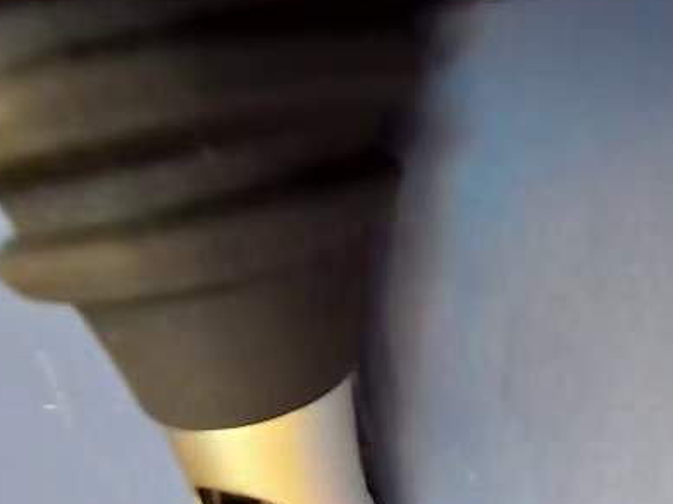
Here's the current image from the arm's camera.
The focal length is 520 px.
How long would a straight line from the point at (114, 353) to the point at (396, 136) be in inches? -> 3.0
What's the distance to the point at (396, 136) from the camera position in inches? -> 4.9
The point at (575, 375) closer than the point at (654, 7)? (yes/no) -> no
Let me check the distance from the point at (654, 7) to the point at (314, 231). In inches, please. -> 3.1
